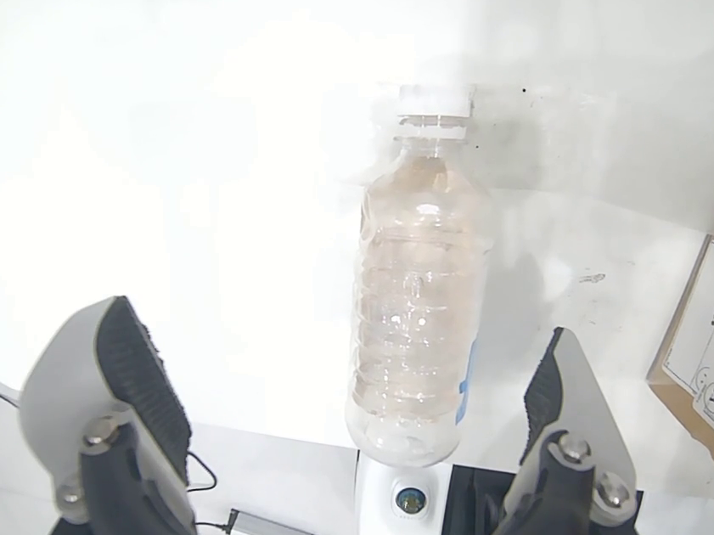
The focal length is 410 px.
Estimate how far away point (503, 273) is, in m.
0.23
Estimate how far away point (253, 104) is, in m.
0.20
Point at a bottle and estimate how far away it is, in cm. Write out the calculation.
Pixel: (425, 218)
Edge pixels: (404, 465), (440, 87)
Apparent span = sqrt((440 - 404)^2 + (465 - 87)^2) = 380 px
Real span: about 17.4 cm
Depth = focal length * real span / apparent span = 410 * 17.4 / 380 = 18.8 cm
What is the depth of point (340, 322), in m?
0.25
